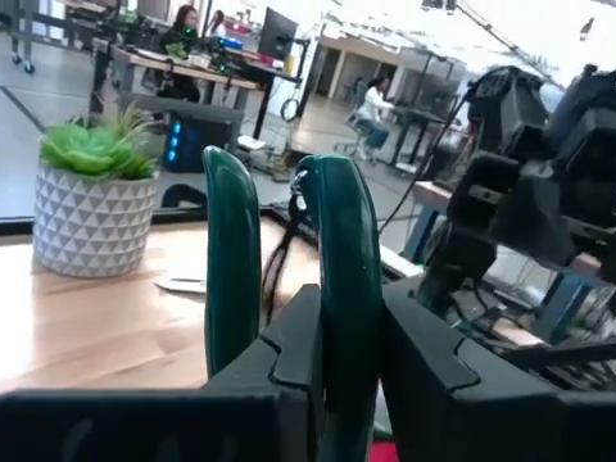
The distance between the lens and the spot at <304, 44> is fourteen feet.
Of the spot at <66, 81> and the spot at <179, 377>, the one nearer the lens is the spot at <179, 377>.
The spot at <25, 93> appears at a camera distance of thirteen feet.
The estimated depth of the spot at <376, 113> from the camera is seventeen feet.
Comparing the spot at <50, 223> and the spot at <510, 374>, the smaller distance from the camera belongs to the spot at <510, 374>.
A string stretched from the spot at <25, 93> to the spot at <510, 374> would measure sixteen feet.
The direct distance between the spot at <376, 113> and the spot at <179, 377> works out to seventeen feet.
